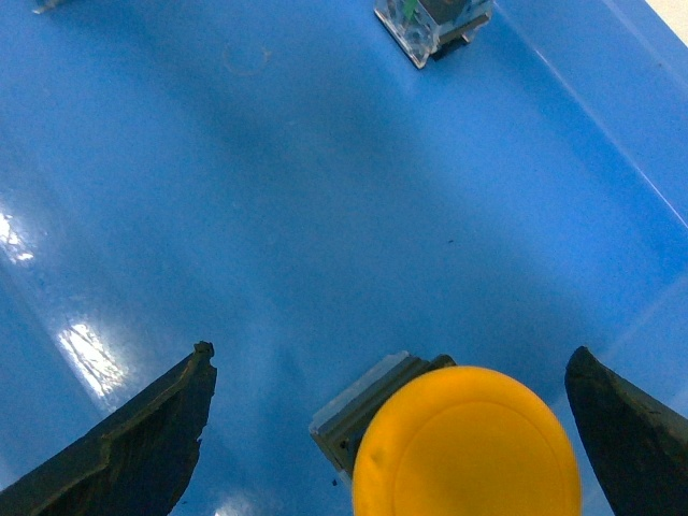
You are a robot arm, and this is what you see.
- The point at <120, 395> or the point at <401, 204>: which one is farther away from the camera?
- The point at <401, 204>.
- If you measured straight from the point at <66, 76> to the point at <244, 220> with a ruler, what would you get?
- Around 81 mm.
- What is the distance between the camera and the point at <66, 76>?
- Around 148 mm.
